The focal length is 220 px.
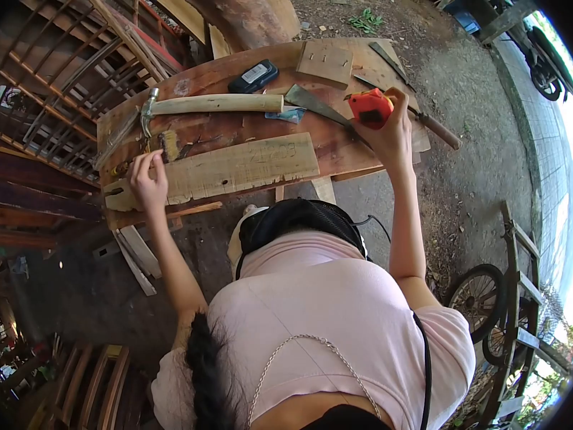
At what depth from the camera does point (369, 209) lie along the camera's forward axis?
1336 mm

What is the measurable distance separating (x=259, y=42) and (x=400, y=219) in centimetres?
118.9

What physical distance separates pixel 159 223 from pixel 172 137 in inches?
7.18

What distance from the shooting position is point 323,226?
423 millimetres

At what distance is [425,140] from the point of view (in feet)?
1.34

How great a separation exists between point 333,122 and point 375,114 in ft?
0.41

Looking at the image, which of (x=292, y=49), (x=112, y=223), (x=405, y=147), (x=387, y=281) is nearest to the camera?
(x=387, y=281)

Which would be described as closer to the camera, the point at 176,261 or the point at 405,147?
the point at 405,147

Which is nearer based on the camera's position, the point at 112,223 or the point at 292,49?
the point at 292,49

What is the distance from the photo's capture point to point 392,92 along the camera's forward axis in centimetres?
25.8

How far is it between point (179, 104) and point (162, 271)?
1.104 ft

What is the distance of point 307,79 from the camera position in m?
0.40

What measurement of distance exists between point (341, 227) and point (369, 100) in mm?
236

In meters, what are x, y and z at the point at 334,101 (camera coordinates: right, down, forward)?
(0.102, -0.234, 0.402)

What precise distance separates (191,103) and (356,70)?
1.180ft

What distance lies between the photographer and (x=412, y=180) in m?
0.29

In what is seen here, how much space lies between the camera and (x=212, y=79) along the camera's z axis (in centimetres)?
39.2

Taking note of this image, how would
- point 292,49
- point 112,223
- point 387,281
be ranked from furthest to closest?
point 112,223 → point 292,49 → point 387,281

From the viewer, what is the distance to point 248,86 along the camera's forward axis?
378 millimetres

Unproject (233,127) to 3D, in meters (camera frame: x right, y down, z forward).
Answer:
(-0.103, -0.174, 0.402)

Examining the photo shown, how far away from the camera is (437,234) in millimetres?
1304

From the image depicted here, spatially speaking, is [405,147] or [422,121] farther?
[422,121]

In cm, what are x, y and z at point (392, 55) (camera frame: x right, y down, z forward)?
(26.5, -39.0, 38.3)
